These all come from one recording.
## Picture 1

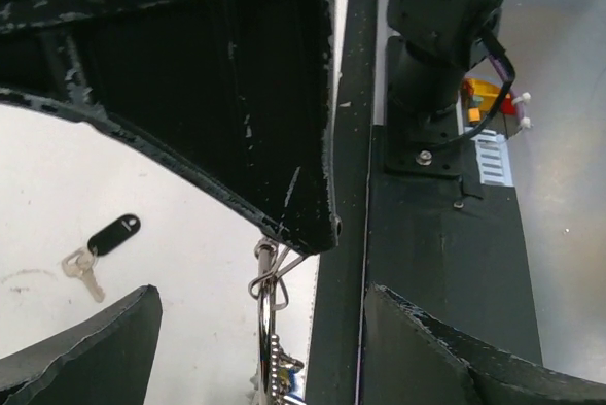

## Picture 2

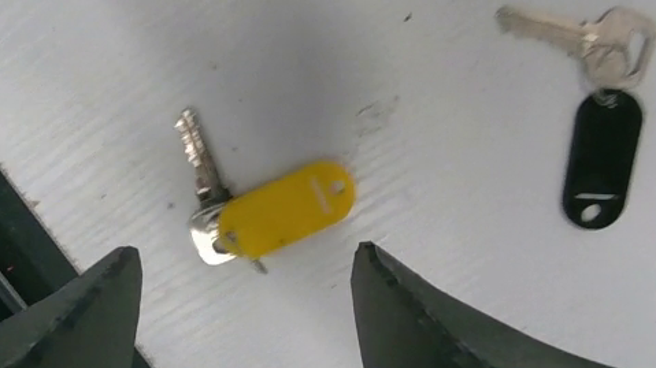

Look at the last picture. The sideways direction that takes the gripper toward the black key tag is right.
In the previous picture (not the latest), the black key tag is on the left.
